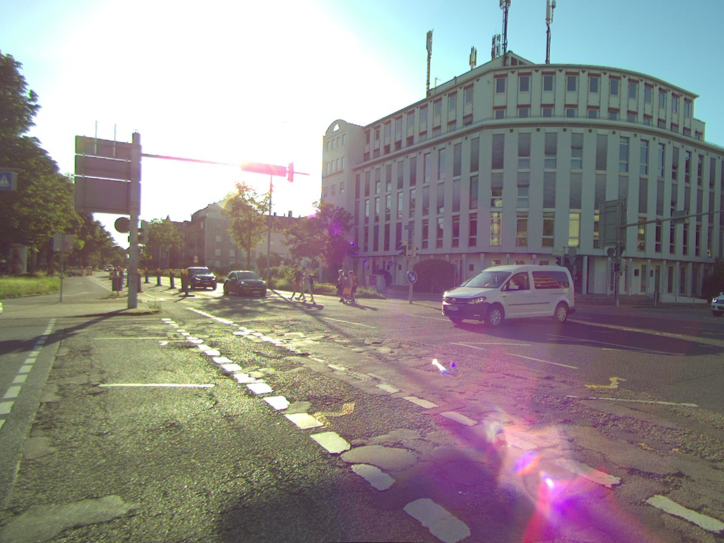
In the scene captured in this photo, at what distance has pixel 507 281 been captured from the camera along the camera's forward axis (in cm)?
1302

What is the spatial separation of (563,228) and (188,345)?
132ft

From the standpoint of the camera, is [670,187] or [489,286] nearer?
[489,286]

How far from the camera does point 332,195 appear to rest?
6524 centimetres

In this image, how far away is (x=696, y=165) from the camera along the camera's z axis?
46680 millimetres

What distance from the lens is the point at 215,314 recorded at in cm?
1382

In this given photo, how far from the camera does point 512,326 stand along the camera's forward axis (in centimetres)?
1185

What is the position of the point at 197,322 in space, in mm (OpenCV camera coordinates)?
(-4335, 1307, 11938)

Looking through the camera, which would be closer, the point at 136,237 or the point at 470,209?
the point at 136,237

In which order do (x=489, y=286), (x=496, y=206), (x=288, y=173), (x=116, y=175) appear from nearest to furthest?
(x=489, y=286) → (x=116, y=175) → (x=288, y=173) → (x=496, y=206)

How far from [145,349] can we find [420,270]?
38.3m

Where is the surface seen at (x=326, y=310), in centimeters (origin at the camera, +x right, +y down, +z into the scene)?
(-123, 131, 1547)

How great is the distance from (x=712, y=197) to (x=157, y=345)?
59.0m

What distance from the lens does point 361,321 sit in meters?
12.5

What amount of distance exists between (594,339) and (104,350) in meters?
9.73

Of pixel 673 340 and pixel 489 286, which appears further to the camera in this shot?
pixel 489 286

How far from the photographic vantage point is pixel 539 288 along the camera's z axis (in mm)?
13615

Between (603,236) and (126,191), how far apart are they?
28829 millimetres

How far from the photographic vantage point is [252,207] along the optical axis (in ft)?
147

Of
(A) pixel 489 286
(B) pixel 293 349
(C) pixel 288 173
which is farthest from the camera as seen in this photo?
(C) pixel 288 173

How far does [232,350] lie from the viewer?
7884mm

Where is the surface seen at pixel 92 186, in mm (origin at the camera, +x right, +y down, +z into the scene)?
(-9913, -3024, 16832)

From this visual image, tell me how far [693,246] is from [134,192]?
5313 centimetres
